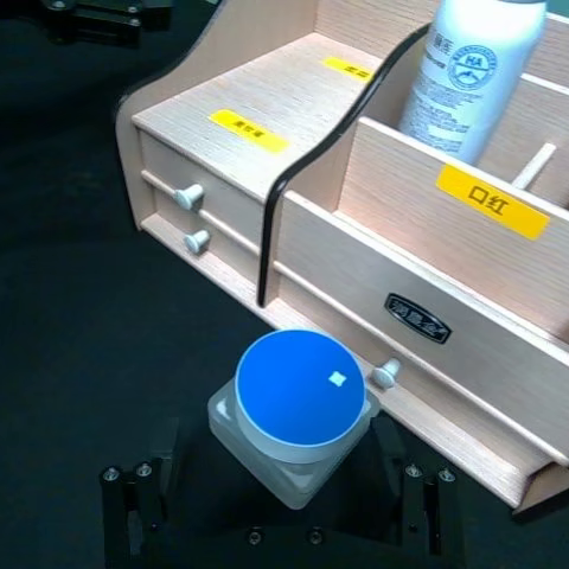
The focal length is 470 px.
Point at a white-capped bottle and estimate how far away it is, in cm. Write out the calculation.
Pixel: (481, 40)
Edge pixels: (425, 45), (515, 86)
Size in pixels = √((515 - 425)² + (86 - 45)²) = 99 px
Physical size ≈ 4.2 cm
Depth = focal length · physical size / size in pixels = 470 · 4.2 / 99 = 19.9 cm
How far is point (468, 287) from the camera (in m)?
0.241
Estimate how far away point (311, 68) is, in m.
0.310
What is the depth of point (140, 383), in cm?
24.9
